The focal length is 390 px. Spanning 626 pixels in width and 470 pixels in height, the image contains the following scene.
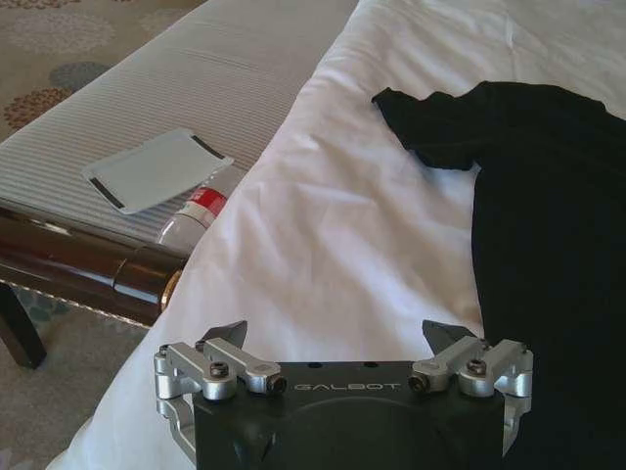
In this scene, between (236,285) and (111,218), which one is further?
(111,218)

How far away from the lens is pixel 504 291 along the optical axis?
1.063 feet

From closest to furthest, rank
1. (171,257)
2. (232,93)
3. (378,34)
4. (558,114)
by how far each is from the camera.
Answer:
(171,257) → (558,114) → (378,34) → (232,93)

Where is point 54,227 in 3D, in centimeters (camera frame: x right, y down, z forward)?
(-24.6, -1.2, 36.1)

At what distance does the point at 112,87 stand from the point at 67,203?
347 millimetres

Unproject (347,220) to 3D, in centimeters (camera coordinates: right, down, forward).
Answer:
(3.1, -1.9, 36.6)

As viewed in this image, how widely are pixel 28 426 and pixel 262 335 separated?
77.2 centimetres

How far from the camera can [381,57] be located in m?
0.618

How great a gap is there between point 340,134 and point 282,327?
0.257m

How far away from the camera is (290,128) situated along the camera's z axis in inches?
18.71

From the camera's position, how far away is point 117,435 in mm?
249

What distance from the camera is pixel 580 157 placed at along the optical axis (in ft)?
1.481

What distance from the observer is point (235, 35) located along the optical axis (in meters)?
0.989

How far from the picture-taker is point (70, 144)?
2.102 feet

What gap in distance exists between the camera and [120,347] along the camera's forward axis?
2.907 feet

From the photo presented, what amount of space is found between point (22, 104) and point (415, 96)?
5.007 ft

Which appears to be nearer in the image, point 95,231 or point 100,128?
point 95,231

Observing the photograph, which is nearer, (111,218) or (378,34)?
(111,218)

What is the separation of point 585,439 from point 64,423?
2.923 ft

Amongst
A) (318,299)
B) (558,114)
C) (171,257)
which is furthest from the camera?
(558,114)

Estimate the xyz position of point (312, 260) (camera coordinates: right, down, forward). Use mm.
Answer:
(-2, 18, 331)

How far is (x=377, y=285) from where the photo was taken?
318 millimetres

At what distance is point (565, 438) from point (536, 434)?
20 mm
